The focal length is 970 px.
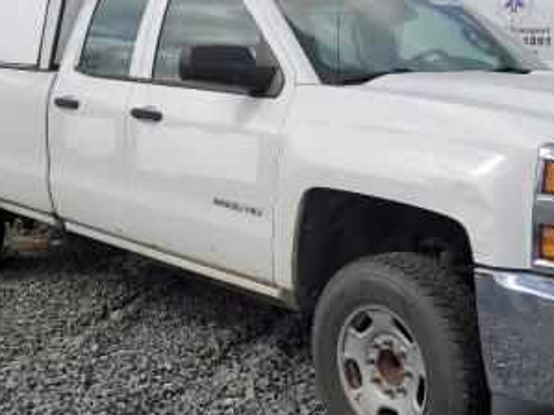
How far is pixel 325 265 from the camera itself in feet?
12.5

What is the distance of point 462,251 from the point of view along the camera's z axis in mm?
3487

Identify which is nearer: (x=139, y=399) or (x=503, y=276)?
(x=503, y=276)

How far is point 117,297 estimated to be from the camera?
5584 millimetres

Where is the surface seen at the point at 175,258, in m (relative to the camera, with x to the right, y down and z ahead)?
(-0.46, 0.23, 4.40)

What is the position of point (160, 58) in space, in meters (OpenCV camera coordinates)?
(-0.54, -0.69, 4.46)

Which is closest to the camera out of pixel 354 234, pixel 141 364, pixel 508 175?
pixel 508 175

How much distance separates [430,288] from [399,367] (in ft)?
1.28

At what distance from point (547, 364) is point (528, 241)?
0.37 metres

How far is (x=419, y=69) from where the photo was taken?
400cm

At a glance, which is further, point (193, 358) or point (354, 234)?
point (193, 358)

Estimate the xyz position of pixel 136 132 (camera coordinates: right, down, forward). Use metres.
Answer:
(-0.64, -0.34, 4.43)

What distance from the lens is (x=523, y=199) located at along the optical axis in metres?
2.91

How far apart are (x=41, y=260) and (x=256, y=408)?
9.66 feet

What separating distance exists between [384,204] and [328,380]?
2.26ft

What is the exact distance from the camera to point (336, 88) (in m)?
3.64

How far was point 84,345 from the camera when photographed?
190 inches

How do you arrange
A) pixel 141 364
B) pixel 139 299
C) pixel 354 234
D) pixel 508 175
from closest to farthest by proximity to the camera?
pixel 508 175, pixel 354 234, pixel 141 364, pixel 139 299

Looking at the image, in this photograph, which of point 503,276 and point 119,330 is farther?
point 119,330

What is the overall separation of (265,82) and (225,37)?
0.52 metres

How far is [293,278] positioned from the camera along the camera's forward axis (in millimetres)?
3763

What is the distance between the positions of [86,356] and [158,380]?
1.65 ft

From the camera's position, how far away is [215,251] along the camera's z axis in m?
4.09
